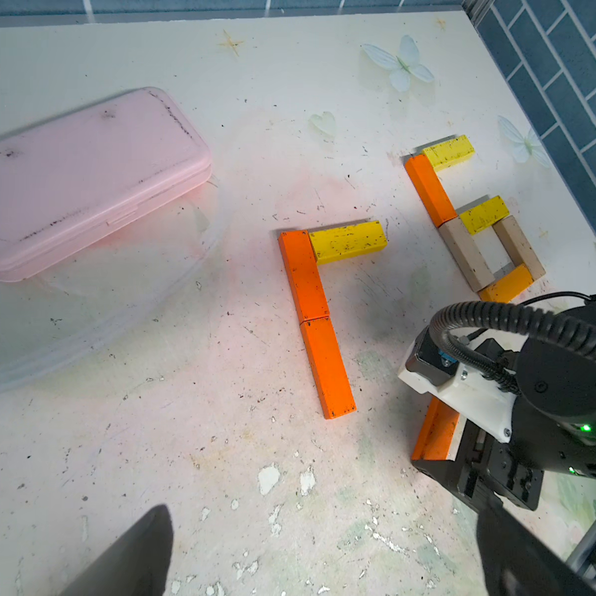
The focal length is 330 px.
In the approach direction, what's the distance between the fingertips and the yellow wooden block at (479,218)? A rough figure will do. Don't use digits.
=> fifteen inches
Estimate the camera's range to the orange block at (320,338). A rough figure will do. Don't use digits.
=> thirteen inches
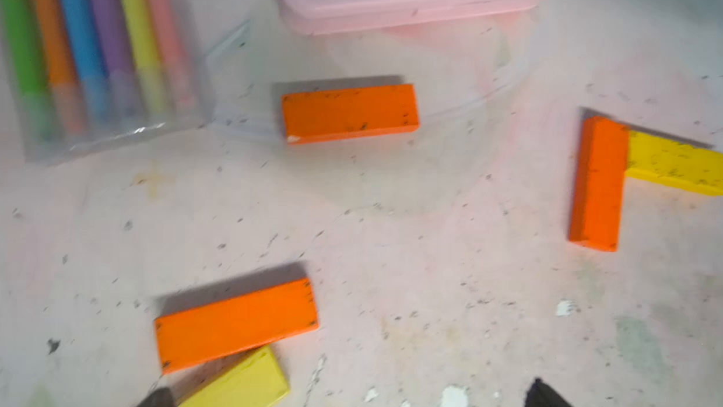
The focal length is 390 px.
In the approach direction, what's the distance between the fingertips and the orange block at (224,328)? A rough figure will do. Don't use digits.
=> four inches
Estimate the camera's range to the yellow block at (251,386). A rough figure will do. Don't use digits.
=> nine inches
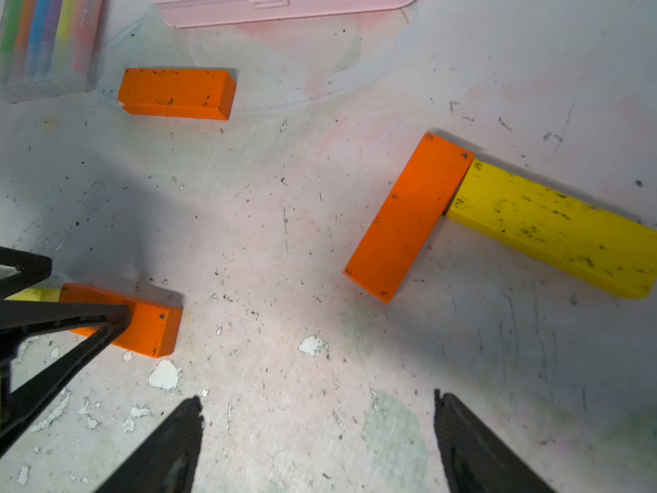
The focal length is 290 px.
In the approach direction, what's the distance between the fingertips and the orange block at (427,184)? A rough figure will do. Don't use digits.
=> four inches
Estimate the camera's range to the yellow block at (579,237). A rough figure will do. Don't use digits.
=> five inches
